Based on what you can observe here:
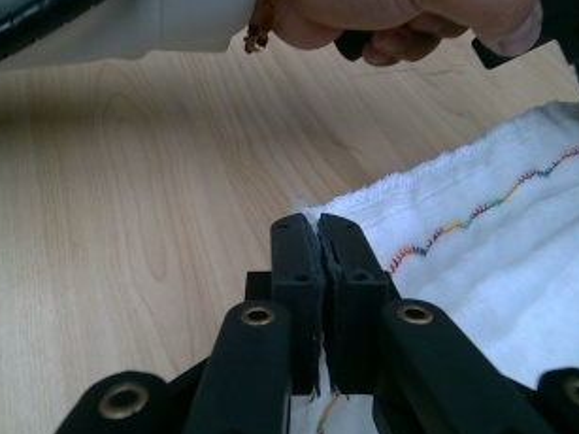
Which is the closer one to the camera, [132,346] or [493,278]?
[132,346]

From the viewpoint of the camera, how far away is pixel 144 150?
8.60 inches

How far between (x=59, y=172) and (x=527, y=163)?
0.222 metres

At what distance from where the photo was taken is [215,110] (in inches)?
9.73

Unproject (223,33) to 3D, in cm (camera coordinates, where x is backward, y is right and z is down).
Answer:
(-18.0, -2.9, -8.1)

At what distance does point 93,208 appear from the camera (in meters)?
0.192

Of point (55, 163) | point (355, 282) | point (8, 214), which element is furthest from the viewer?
point (55, 163)

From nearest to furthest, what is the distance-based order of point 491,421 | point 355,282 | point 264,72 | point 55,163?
point 491,421 → point 355,282 → point 55,163 → point 264,72

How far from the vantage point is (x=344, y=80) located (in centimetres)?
29.1

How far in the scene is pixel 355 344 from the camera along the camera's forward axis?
0.077m

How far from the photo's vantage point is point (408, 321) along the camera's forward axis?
2.68 inches

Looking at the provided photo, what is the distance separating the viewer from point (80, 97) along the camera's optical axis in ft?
0.757

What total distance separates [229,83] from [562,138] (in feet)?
0.613

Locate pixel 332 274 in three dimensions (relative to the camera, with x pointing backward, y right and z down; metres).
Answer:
(-0.081, 0.009, 0.011)

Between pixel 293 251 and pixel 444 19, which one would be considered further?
pixel 444 19

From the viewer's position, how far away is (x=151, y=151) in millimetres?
219

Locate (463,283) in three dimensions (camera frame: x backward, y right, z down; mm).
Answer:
(-200, 84, 32)

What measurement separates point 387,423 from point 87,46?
0.178 metres

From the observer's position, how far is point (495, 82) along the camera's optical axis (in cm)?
33.1

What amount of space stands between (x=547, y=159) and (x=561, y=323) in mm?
84

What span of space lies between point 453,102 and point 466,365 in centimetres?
28.2

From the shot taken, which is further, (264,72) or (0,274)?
(264,72)

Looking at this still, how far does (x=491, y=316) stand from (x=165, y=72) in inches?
9.12
